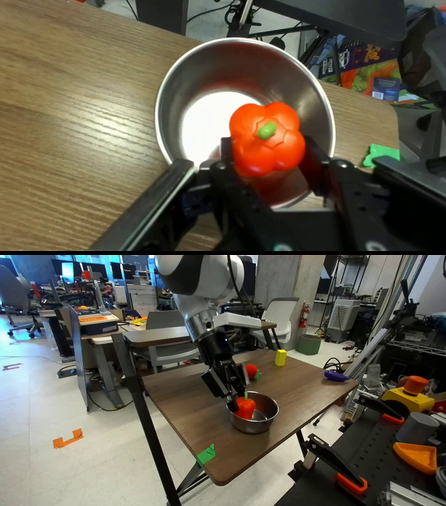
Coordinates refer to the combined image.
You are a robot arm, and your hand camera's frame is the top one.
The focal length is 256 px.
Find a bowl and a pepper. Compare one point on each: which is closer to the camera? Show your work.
Bowl: pixel (226, 61), depth ~ 20.4 cm
Pepper: pixel (259, 156), depth ~ 14.8 cm
Compare the depths: 14.8 < 20.4
Closer: pepper
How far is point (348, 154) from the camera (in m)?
0.230
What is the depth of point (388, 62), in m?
0.814
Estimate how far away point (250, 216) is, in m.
0.084
